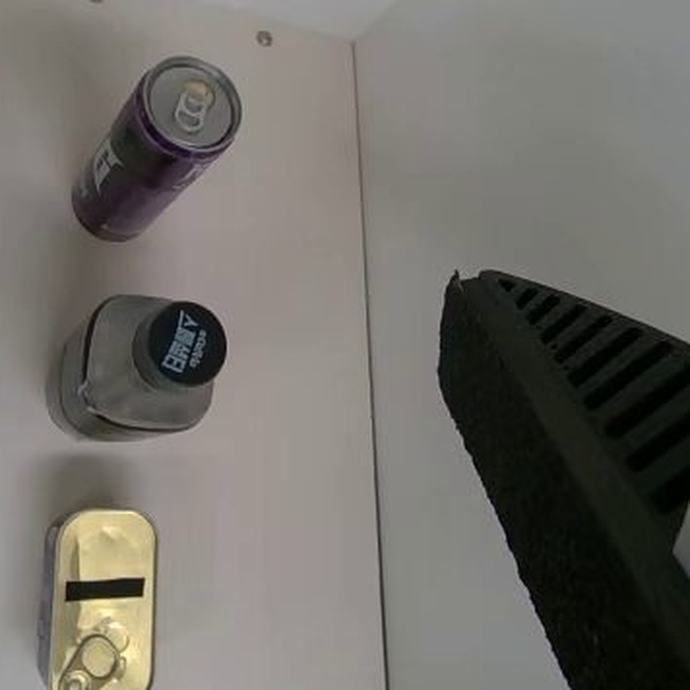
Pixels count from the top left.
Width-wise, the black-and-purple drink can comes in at 5.3 cm.
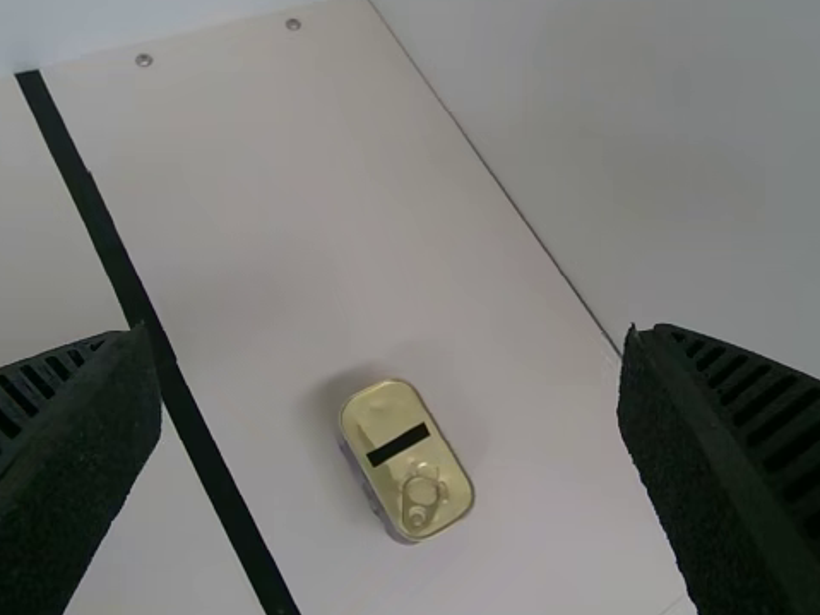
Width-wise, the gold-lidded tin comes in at 5.9 cm.
